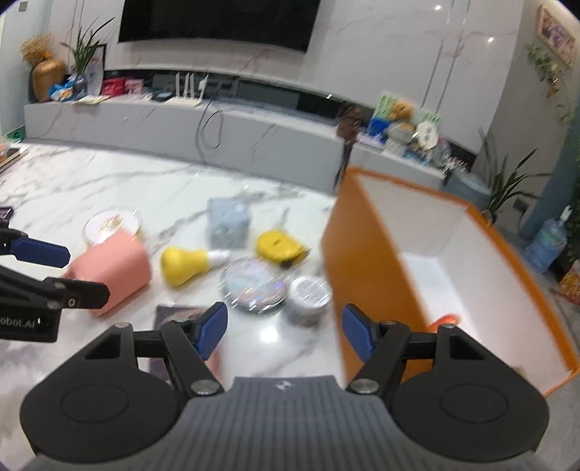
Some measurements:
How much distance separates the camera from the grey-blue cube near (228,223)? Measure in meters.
about 0.307 m

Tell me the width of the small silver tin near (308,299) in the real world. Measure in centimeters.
about 3.9 cm

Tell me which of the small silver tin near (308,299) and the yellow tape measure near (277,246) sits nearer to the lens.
the small silver tin

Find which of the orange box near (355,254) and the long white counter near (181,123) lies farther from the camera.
the long white counter

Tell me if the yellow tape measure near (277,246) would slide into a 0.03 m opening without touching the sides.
no

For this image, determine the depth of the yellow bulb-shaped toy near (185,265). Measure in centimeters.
about 25.3 cm

